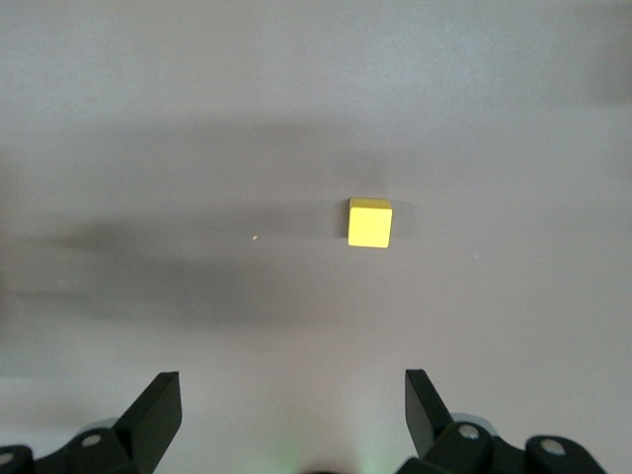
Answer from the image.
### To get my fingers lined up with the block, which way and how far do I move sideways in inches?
right by 3.1 in

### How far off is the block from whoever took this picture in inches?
18.5 in

